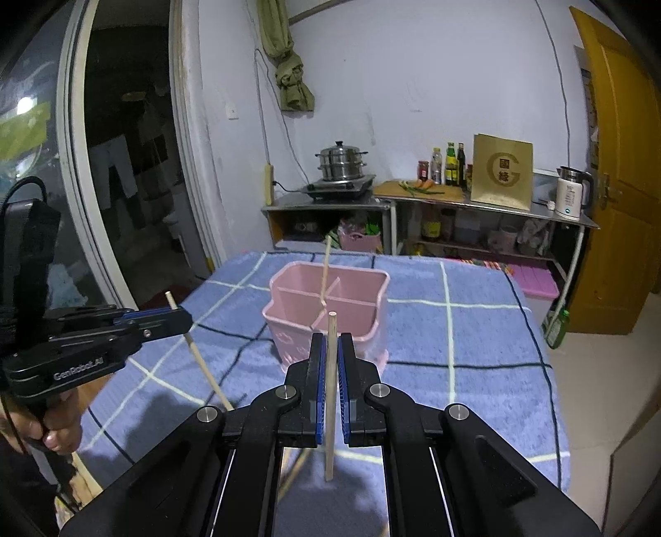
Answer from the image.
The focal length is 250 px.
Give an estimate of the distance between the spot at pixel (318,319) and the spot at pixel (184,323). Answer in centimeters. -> I get 17.8cm.
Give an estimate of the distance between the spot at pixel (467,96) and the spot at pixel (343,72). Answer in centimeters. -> I get 79.3cm.
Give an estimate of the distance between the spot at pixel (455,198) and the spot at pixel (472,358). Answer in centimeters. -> I get 93.3cm.
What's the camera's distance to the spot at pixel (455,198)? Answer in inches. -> 40.7in.
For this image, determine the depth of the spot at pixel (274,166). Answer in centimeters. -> Its depth is about 144.4cm.
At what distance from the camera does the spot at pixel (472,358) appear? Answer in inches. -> The spot at pixel (472,358) sits about 13.0in away.
